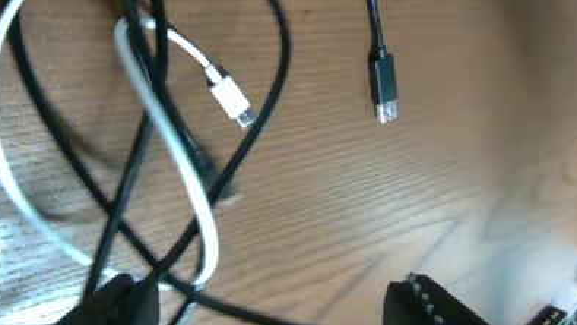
**Give me the depth of the spot at (561, 321). Measure in cm.**
About 62.0cm from the camera.

**More than 100cm between the camera and the spot at (533, 293)?**
No

**The spot at (320, 300) — depth? Measure in cm.**
Depth: 29.9cm.

**Quick one: depth of the spot at (31, 125)? Measure in cm.**
Somewhere near 16.1cm.

**Kindly provide the distance between the spot at (405, 207) and the spot at (31, 125). Measure in cm.**
Best guess: 25.1cm.

**Work out how far the spot at (405, 207) is from the camera's viewpoint. Measure in cm.**
That's 33.9cm.

**From where this photo was taken, how far away is the spot at (514, 12)? Measure in cm.**
37.9cm or so.

